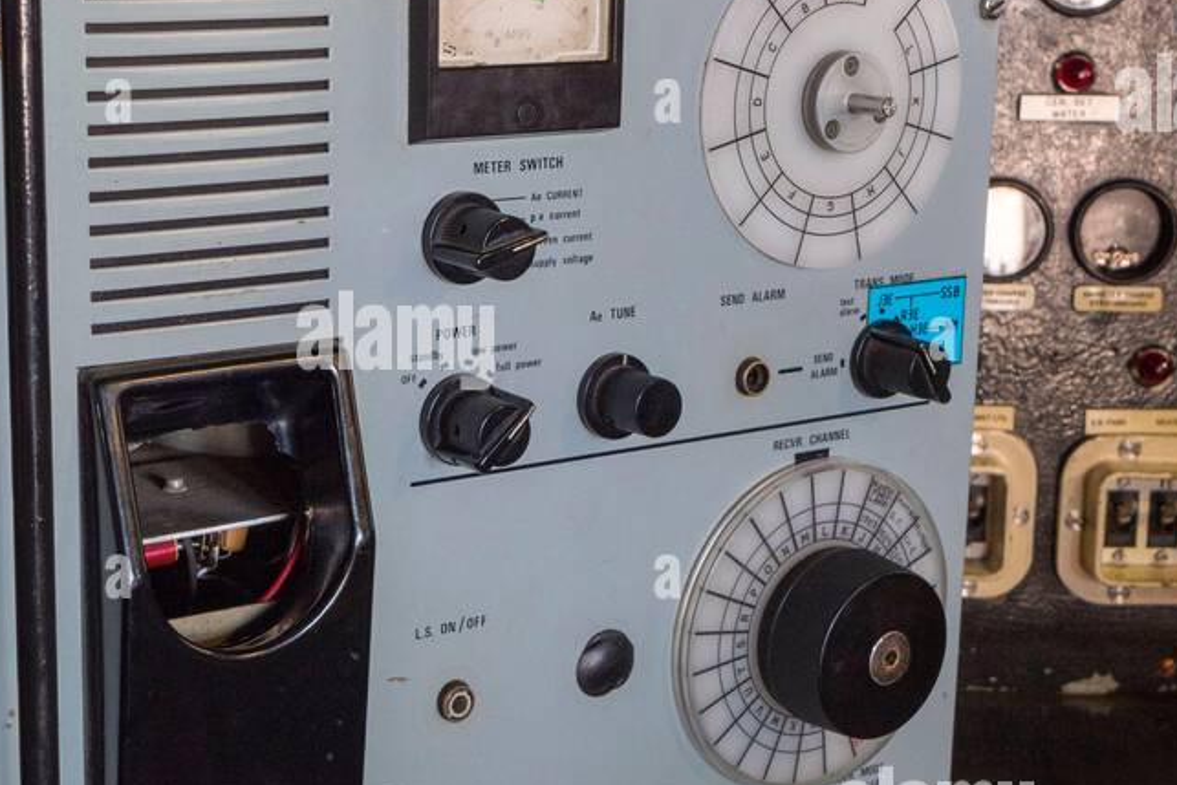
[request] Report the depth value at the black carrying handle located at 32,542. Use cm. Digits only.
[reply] 95.7
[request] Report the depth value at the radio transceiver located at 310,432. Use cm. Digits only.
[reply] 102.6
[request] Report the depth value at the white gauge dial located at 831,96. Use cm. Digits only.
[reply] 109.8
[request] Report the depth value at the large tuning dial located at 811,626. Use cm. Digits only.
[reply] 111.2
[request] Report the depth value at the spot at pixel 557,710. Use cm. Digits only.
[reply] 109.9
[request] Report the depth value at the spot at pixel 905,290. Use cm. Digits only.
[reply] 114.2
